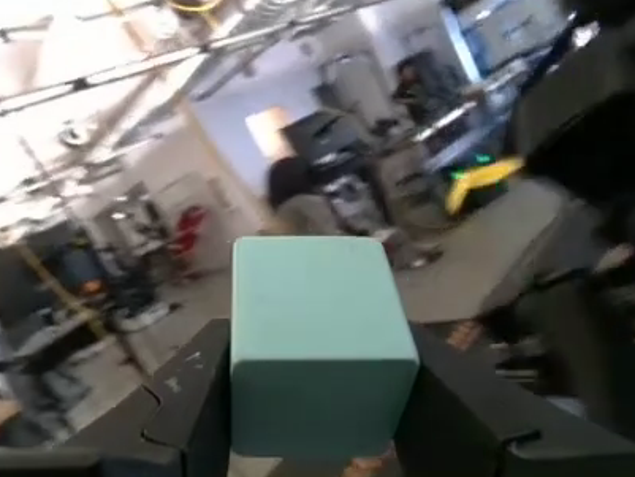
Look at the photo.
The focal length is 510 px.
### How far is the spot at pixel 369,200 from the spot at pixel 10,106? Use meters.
~2.85 m

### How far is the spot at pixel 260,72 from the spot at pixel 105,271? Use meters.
~2.76 m

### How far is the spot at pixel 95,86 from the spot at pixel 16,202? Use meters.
~1.02 m

